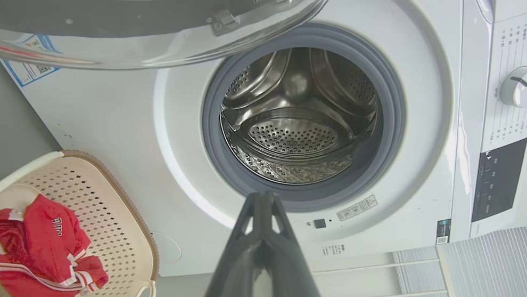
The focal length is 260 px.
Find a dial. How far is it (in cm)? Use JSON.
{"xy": [520, 89], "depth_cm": 36.5}
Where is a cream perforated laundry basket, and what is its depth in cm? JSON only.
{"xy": [66, 174], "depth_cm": 45.2}
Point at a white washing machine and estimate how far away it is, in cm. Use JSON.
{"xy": [440, 56], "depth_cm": 36.2}
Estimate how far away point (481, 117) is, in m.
0.399
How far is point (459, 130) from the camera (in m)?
0.412
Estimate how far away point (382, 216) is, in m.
0.521
